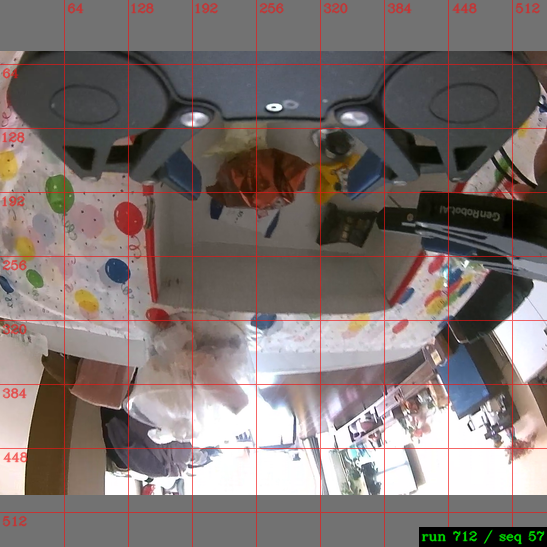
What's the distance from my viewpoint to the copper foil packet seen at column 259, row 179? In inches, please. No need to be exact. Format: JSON {"result_in": 9}
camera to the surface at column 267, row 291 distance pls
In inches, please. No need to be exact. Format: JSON {"result_in": 12}
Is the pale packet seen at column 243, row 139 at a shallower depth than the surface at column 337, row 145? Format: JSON {"result": true}
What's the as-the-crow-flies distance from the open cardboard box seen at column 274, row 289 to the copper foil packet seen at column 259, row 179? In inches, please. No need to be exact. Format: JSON {"result_in": 5}
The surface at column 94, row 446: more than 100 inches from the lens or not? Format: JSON {"result": false}
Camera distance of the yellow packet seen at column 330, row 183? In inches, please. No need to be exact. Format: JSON {"result_in": 11}
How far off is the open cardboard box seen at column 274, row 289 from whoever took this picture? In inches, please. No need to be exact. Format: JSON {"result_in": 12}
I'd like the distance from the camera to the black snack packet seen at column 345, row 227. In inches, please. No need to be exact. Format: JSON {"result_in": 12}
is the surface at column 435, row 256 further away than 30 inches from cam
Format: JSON {"result": false}
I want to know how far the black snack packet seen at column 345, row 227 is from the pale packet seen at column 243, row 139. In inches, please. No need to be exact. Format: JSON {"result_in": 6}
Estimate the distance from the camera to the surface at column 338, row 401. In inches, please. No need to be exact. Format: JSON {"result_in": 123}
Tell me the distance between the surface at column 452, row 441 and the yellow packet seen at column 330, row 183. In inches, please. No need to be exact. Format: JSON {"result_in": 126}
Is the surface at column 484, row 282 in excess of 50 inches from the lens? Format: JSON {"result": false}
